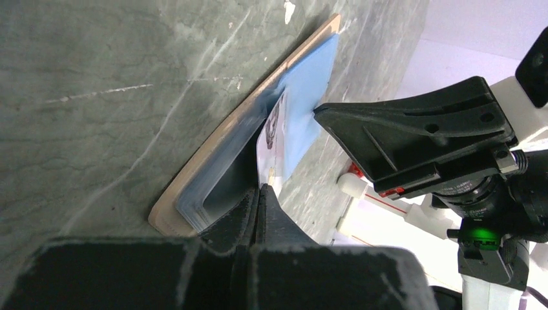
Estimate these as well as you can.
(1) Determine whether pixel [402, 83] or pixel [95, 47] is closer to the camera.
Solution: In the depth comparison of pixel [402, 83] and pixel [95, 47], the closer one is pixel [95, 47].
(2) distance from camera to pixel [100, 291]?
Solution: Measured from the camera, pixel [100, 291] is 3.0 cm away.
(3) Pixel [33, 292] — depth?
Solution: The picture puts pixel [33, 292] at a depth of 3.0 cm.
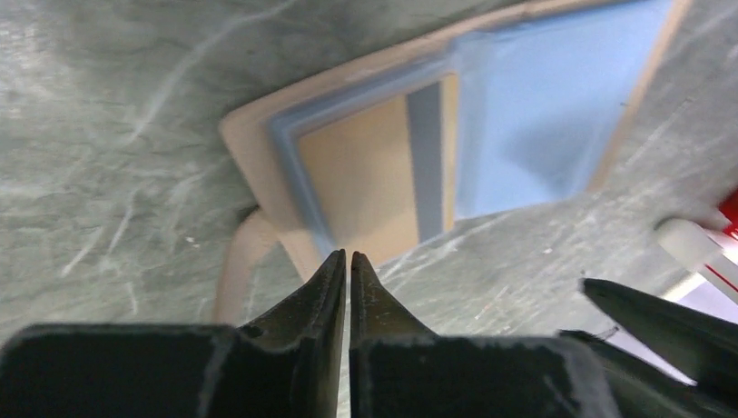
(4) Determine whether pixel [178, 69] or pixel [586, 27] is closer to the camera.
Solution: In the depth comparison of pixel [178, 69] and pixel [586, 27], the closer one is pixel [178, 69].
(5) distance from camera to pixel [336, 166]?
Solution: Measured from the camera, pixel [336, 166] is 13.1 cm away.
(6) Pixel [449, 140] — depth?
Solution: The picture puts pixel [449, 140] at a depth of 14.6 cm.
